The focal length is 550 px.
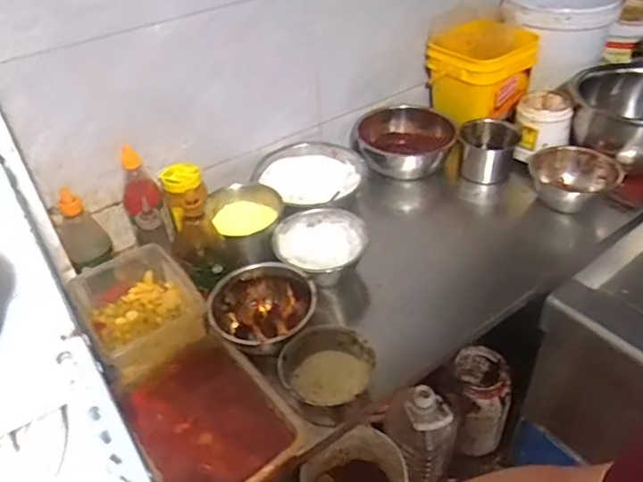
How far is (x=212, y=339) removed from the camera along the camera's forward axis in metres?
0.835

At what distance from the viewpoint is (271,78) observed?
1.233 m

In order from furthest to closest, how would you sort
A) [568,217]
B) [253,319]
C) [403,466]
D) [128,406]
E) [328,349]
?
[403,466], [568,217], [253,319], [328,349], [128,406]

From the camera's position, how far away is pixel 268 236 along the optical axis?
1020 mm

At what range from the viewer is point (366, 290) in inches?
42.95

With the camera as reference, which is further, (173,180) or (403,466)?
(403,466)

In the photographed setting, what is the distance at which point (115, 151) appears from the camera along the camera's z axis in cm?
103.8

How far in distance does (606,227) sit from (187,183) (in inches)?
33.90

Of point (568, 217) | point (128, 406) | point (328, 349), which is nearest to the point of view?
point (128, 406)

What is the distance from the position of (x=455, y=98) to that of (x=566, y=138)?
26.3cm

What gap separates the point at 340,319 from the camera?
3.466ft

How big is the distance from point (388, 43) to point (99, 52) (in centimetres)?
60.6

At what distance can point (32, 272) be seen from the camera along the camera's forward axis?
1.722ft

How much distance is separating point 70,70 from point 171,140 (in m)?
0.240

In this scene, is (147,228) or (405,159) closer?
(147,228)

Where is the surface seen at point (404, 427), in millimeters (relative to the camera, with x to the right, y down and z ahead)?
(191, 432, 1275)

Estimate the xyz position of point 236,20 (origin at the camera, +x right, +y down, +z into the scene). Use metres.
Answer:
(-0.170, -0.440, 1.104)

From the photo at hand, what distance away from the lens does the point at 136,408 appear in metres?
0.780

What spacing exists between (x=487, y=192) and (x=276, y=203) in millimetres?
467

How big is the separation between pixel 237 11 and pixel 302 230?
0.452 metres

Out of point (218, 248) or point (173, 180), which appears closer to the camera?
point (218, 248)

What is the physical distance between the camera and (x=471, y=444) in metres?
1.430

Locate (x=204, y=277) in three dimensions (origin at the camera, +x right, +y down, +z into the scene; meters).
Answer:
(-0.198, 0.062, 0.940)
